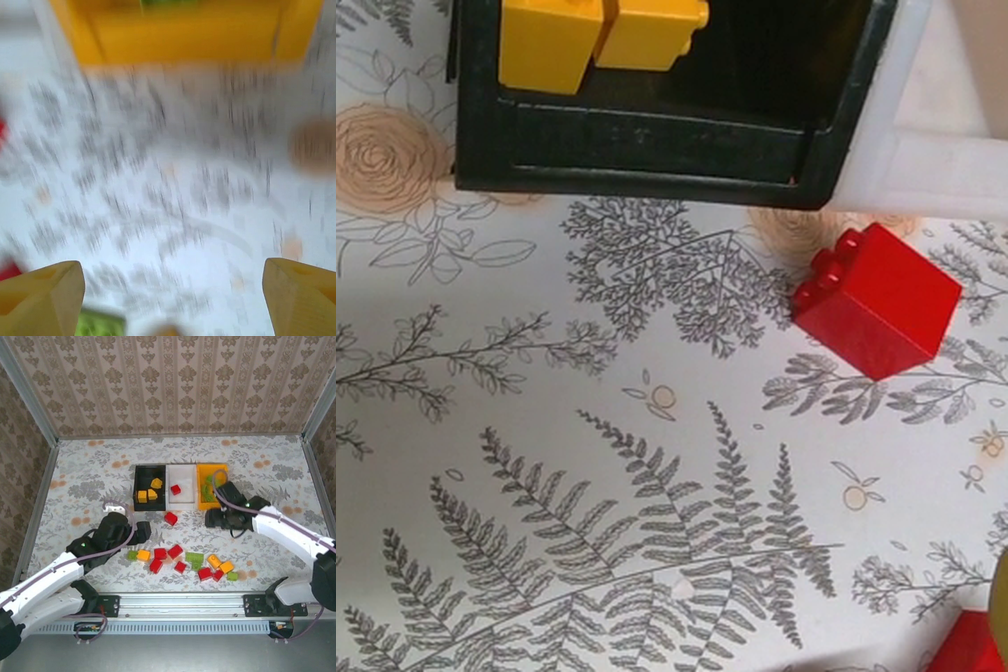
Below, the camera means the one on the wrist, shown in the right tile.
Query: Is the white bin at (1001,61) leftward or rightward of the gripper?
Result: Right.
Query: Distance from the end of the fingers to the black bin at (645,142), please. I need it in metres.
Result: Roughly 0.141 metres.
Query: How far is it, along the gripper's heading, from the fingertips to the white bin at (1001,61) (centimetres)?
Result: Roughly 24.9 centimetres.
